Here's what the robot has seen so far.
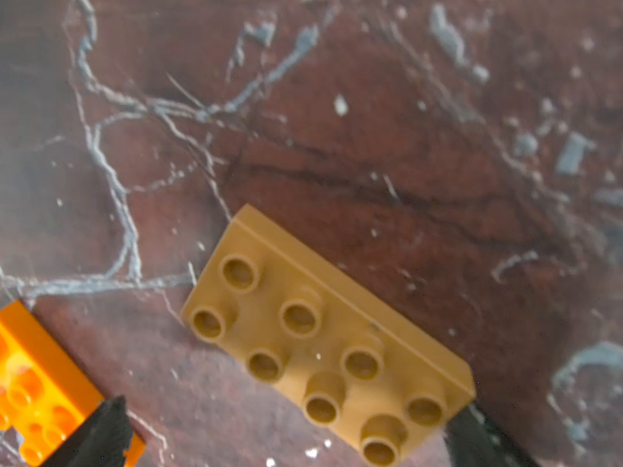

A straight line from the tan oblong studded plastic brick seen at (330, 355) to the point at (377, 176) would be 4.0 cm long.
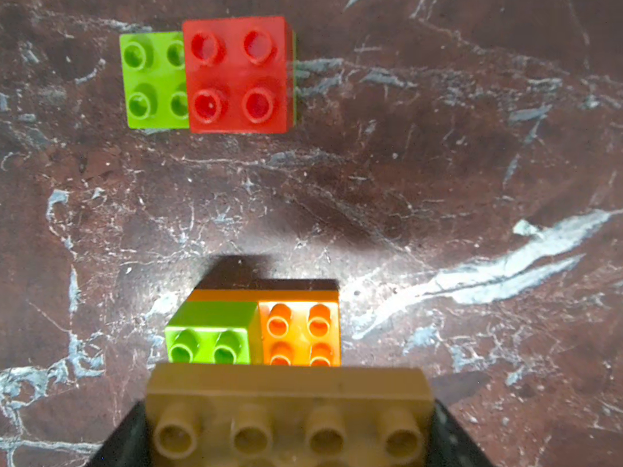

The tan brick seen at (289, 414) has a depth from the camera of 8.8 cm.
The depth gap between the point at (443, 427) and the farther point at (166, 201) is 7.2 cm.
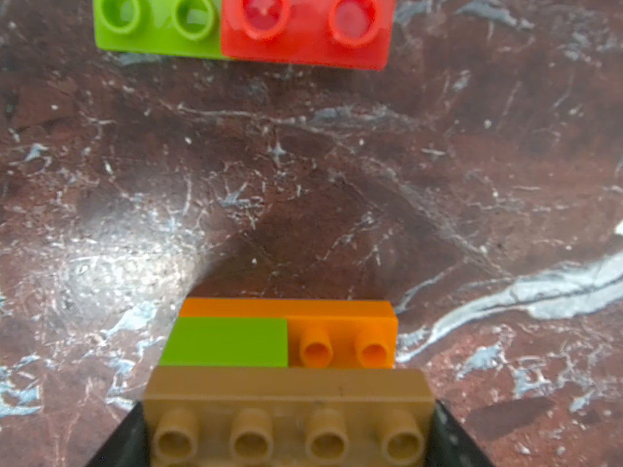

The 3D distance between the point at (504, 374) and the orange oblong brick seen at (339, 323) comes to 6.4 cm.
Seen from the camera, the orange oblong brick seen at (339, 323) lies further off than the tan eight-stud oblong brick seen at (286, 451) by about 2.5 cm.
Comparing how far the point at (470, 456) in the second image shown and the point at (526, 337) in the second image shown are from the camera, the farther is the point at (526, 337) in the second image shown.
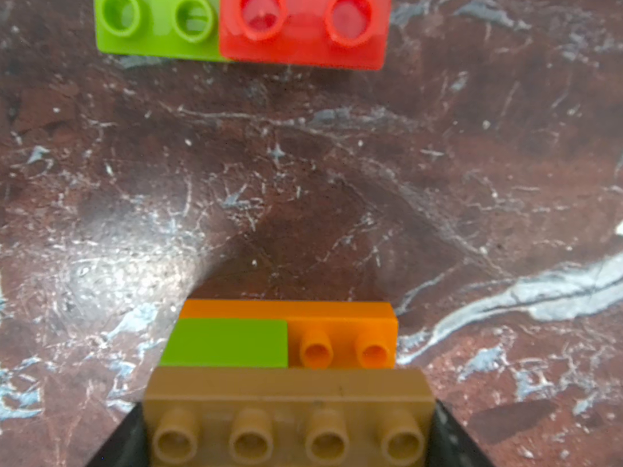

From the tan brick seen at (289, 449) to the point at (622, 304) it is 11.3 cm.
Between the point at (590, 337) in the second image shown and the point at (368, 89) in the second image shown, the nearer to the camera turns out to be the point at (368, 89) in the second image shown.
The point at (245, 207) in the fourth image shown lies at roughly 11.1 cm from the camera.
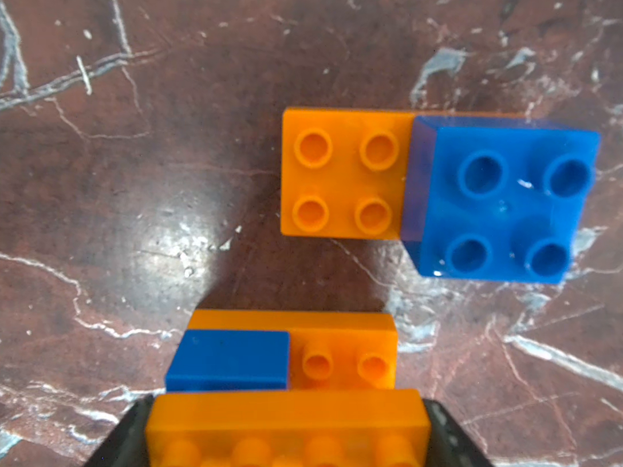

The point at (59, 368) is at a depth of 13.4 cm.
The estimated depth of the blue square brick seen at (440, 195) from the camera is 8.3 cm.
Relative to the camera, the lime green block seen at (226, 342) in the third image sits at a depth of 10.3 cm.
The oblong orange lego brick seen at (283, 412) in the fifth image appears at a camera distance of 9.0 cm.
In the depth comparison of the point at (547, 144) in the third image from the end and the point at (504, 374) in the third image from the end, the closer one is the point at (547, 144) in the third image from the end.
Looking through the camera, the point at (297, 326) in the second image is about 16.0 cm away.
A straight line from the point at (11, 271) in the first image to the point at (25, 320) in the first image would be 1.5 cm long.
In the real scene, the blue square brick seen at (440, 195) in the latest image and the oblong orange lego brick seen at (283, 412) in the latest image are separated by 5.6 cm, point to point.
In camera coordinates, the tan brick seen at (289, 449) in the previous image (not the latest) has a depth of 8.9 cm.
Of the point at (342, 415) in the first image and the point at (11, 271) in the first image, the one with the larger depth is the point at (11, 271) in the first image.
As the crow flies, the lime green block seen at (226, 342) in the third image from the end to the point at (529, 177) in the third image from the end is 9.5 cm.
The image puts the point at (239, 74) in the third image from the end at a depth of 9.8 cm.
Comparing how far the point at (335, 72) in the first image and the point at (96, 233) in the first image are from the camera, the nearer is the point at (335, 72) in the first image.
